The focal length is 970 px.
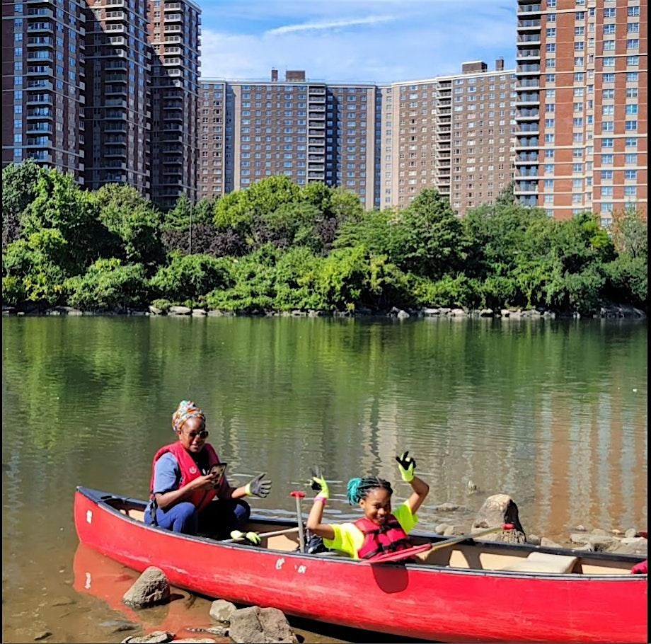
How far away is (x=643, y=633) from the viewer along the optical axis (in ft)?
18.3

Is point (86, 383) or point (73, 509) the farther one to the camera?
point (86, 383)

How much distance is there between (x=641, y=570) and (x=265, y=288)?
49.9 m

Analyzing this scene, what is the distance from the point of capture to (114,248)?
5572 centimetres

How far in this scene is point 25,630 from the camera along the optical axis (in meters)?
6.59

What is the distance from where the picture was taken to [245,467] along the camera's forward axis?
39.8 feet

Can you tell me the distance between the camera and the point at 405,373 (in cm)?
2323

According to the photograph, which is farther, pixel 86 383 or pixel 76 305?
pixel 76 305

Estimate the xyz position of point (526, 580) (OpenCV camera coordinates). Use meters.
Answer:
(1.20, 1.54, 5.81)

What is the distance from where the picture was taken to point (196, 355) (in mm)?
26891

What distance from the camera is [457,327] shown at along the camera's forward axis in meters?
45.3

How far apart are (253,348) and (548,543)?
22.0m

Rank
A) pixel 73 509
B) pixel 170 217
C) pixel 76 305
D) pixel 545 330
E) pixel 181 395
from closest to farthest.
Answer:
1. pixel 73 509
2. pixel 181 395
3. pixel 545 330
4. pixel 76 305
5. pixel 170 217

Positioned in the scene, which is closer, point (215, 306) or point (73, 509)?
point (73, 509)

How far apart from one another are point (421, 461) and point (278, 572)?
629 cm

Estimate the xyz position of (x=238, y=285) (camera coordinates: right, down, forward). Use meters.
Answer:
(-4.99, -2.08, 55.66)

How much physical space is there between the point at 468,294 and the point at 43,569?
171 feet

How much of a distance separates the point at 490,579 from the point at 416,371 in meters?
18.0

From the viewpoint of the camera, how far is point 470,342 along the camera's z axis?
34.8 m

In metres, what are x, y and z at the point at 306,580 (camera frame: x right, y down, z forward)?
(-0.13, 1.73, 6.50)

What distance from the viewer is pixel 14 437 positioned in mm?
14000

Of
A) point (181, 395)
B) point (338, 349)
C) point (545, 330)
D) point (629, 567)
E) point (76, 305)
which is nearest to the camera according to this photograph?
point (629, 567)

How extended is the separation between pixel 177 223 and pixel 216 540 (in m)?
64.0
